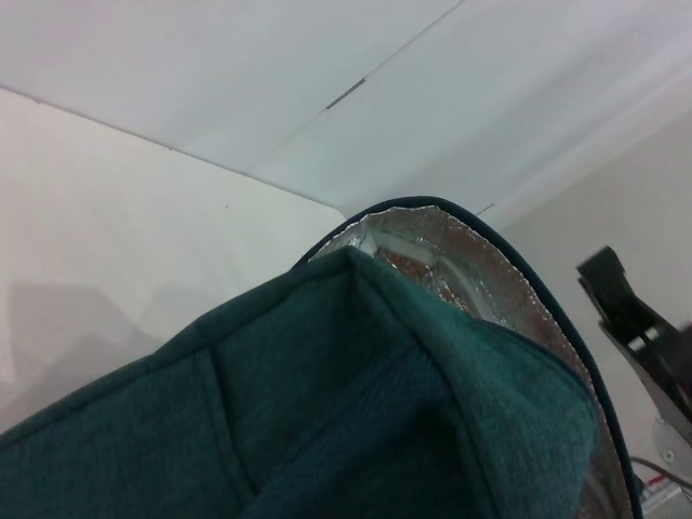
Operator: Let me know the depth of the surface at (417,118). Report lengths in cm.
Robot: That's 71.4cm.
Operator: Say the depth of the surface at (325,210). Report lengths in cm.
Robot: Roughly 84.8cm.
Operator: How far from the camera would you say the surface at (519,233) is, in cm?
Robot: About 153.4cm from the camera.
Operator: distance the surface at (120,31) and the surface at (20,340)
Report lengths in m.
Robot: About 0.195m, straight-line.
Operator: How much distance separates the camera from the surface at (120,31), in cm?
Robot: It's roughly 39.5cm from the lens.
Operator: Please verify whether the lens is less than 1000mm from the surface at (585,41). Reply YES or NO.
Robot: YES
